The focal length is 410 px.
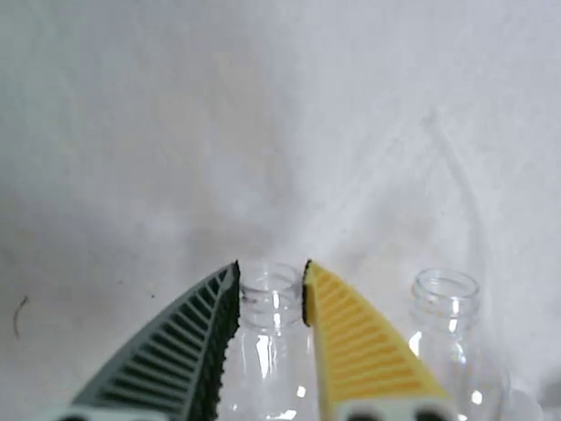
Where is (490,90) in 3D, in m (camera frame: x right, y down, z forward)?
(0.059, -0.034, 0.117)

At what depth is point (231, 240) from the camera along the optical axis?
12.6 centimetres

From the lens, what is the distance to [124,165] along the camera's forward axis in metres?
0.117

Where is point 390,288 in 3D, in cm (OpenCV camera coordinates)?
(3.6, 2.6, 13.6)

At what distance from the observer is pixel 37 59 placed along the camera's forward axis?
10.7cm

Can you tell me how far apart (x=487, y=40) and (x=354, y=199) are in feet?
0.183

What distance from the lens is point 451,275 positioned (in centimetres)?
13.6

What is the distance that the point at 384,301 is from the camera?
0.138m

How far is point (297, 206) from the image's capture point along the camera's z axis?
0.407 feet

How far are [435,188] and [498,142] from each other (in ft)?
0.072

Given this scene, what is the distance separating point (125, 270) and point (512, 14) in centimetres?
13.2

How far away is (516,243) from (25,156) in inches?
5.88

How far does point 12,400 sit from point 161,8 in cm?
13.7

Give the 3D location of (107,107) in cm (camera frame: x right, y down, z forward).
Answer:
(-4.7, -2.8, 11.2)

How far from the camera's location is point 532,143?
12.3 centimetres

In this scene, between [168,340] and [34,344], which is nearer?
[168,340]

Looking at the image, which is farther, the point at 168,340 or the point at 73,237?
the point at 73,237

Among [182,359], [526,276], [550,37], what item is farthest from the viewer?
[526,276]

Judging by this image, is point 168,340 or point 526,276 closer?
point 168,340

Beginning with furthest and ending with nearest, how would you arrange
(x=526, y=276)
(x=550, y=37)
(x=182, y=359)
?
(x=526, y=276)
(x=550, y=37)
(x=182, y=359)

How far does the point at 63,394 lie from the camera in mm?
142

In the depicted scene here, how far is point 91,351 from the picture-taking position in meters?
0.137

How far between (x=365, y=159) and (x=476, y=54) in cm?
4.0
